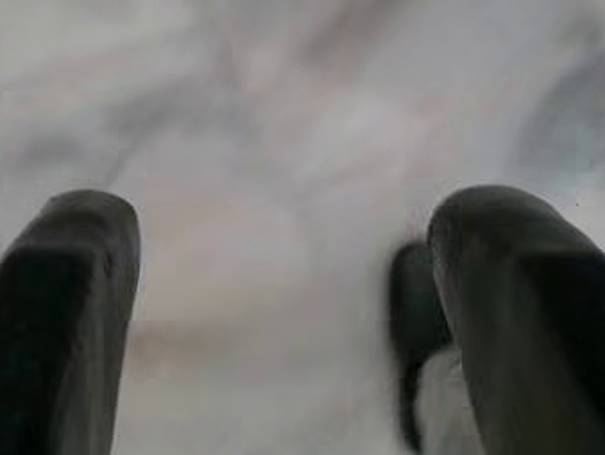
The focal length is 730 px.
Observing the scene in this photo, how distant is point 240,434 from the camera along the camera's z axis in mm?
673

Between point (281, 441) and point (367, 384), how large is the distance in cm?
9.3

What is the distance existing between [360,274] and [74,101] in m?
0.315

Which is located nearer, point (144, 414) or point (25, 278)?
point (25, 278)

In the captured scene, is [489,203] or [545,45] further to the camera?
[545,45]

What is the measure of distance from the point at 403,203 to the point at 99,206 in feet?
1.936

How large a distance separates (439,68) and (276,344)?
28.9cm

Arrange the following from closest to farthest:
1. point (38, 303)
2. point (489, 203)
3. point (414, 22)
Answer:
point (38, 303)
point (489, 203)
point (414, 22)

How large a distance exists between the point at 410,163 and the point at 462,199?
570mm

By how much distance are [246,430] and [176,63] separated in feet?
1.125

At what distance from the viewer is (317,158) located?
66.8cm

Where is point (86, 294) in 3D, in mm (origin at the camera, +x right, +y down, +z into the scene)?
(-20, 6, 67)

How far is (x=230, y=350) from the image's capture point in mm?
672

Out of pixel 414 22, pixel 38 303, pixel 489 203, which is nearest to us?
pixel 38 303

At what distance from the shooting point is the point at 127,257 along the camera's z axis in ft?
0.301

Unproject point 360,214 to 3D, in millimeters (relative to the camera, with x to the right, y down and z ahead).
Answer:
(51, -13, 667)

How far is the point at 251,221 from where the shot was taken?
670mm

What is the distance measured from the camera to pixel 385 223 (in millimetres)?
667

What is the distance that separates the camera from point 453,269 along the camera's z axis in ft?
0.303

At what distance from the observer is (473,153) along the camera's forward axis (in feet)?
2.186

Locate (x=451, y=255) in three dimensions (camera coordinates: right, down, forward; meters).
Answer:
(0.018, 0.003, 0.094)

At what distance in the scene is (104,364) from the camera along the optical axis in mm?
77

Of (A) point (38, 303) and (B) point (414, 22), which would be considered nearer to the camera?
(A) point (38, 303)
